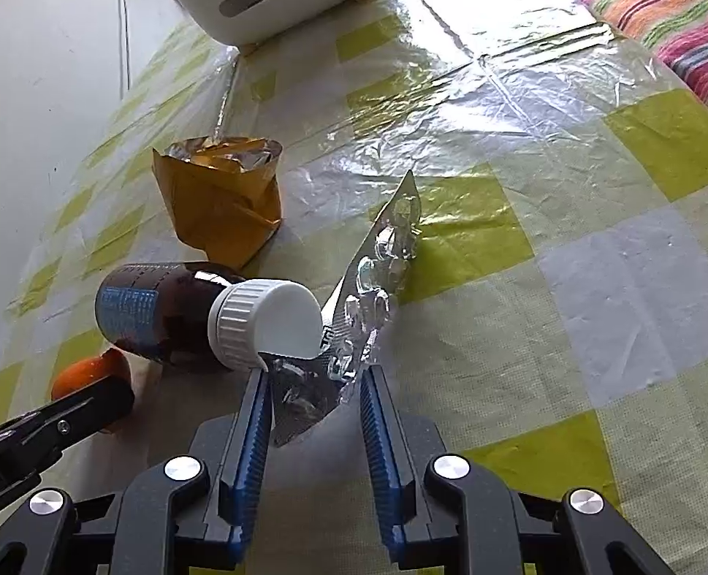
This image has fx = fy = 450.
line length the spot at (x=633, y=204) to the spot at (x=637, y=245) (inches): 0.7
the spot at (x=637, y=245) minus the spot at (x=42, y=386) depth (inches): -4.5
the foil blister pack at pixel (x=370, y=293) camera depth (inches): 5.1
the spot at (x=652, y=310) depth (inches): 4.5
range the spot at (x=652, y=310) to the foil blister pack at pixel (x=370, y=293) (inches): 3.4
